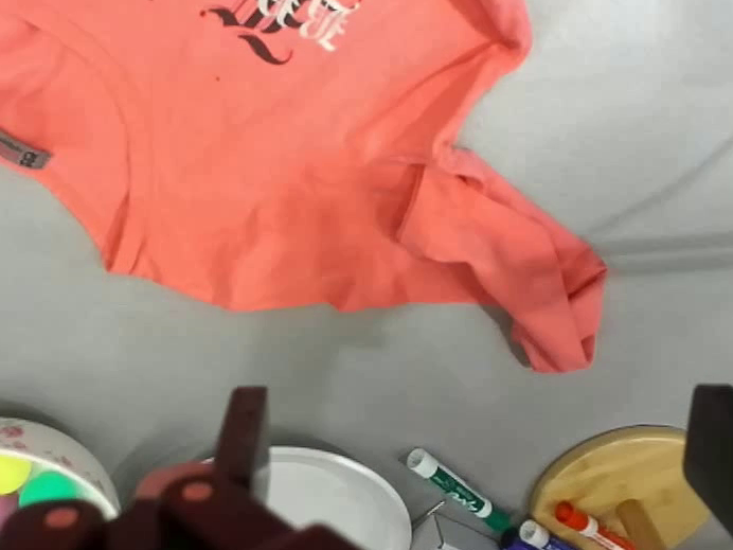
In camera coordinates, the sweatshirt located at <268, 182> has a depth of 46.8 cm.
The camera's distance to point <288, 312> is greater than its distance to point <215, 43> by 9.6 cm.
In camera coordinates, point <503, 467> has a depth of 63.2 cm.
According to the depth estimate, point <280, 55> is 43.6 cm from the camera.
